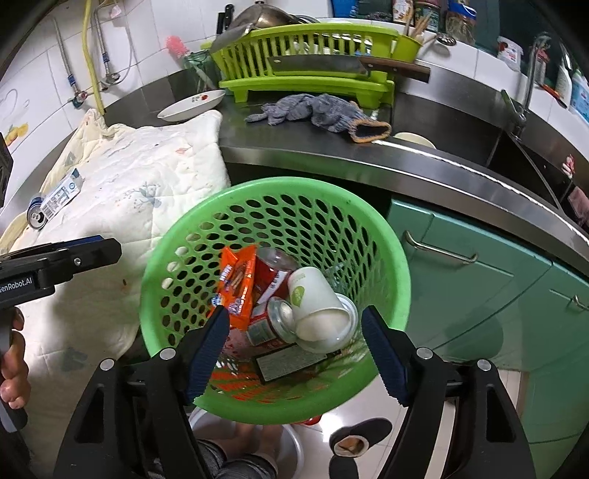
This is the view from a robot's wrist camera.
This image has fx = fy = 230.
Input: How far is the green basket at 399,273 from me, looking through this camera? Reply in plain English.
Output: Measured from the camera, the green basket at 399,273 is 18.9cm away.
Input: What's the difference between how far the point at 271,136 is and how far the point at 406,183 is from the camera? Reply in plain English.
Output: How much farther the point at 271,136 is than the point at 406,183 from the camera: 6.4cm.
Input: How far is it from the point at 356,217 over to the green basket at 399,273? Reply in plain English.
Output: The point at 356,217 and the green basket at 399,273 sit about 8.9cm from each other.
